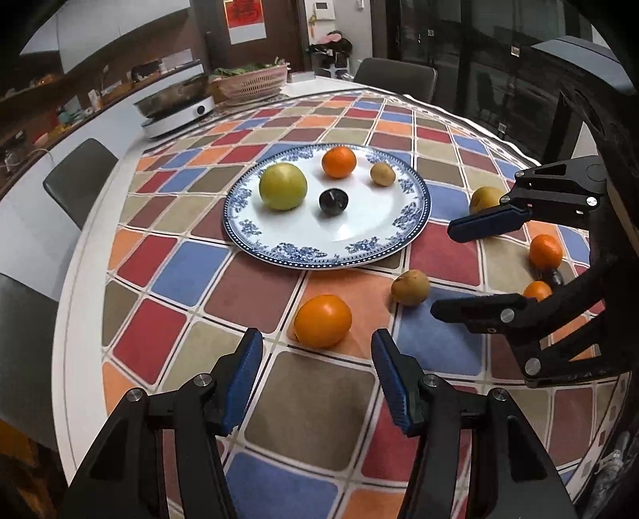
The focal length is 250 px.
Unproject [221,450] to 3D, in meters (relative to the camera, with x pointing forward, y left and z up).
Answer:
(0.119, 0.062, -0.115)

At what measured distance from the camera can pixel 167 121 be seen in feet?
1.647

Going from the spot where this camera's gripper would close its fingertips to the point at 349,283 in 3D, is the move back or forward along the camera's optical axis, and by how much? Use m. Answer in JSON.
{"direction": "forward", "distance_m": 0.059}

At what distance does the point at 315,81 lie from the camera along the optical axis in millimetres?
801

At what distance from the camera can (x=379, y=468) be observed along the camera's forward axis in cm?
10.7

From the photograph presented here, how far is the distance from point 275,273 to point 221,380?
12.7 centimetres

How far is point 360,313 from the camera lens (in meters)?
0.173

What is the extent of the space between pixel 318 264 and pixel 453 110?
1.677 metres

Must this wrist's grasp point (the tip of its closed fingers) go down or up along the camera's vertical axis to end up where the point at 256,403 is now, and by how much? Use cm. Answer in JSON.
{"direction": "down", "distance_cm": 5.1}

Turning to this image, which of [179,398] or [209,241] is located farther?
[209,241]

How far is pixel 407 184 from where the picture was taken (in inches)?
9.69

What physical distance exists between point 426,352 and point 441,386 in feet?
0.281

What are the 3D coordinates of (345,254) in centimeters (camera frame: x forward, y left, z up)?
(19.2, -2.2, 1.4)

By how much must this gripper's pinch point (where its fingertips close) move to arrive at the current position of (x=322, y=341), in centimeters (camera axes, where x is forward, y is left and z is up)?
(1.5, -0.3, -0.7)

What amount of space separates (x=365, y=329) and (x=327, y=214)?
12.1 centimetres

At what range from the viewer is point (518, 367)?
0.420ft

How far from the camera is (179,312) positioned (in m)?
0.185

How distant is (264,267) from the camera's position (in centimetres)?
20.6

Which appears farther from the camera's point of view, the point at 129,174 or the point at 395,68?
the point at 395,68

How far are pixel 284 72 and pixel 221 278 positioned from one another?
717mm

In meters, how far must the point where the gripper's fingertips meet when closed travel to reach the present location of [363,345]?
0.045

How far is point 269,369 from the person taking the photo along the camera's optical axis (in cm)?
15.3

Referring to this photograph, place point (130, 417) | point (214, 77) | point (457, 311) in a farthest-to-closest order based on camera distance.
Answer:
point (214, 77)
point (457, 311)
point (130, 417)

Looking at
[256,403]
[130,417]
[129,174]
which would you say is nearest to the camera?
[130,417]

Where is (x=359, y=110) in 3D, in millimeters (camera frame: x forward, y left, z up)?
(462, -96, 362)

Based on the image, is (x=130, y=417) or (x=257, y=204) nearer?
(x=130, y=417)

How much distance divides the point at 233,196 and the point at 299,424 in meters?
0.234
